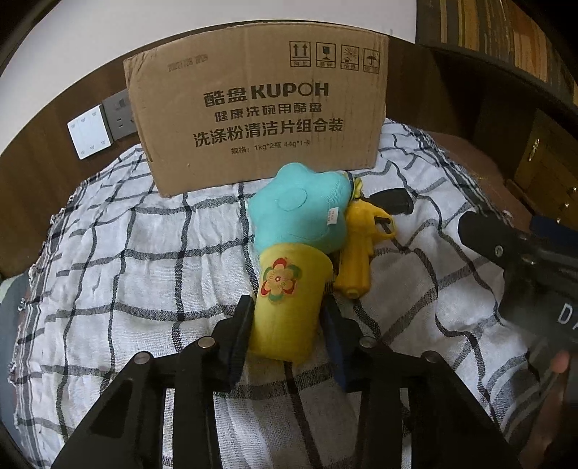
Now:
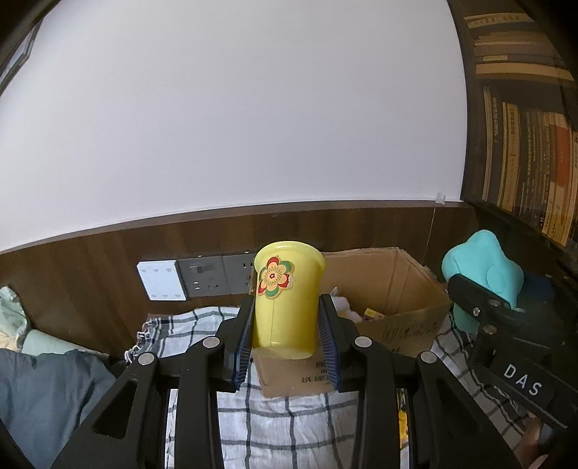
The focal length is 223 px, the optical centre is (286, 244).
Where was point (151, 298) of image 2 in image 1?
[80, 156]
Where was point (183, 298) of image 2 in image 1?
[108, 143]
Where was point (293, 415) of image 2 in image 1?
[191, 210]
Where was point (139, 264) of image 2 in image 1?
[69, 123]
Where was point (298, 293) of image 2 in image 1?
moved
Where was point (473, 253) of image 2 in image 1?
moved
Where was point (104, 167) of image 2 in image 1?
out of view
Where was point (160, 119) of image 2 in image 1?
out of view
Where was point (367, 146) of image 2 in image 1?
out of view
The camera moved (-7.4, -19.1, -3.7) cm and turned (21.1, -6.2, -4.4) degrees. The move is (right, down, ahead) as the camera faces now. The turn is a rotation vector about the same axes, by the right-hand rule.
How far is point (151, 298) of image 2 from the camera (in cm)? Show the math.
In image 1: (80, 156)
Lens distortion: too large to triangulate
Depth by eye: about 38.5 cm
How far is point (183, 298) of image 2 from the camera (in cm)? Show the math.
In image 1: (108, 143)
Lens distortion: too large to triangulate
Depth by eye: about 39.1 cm
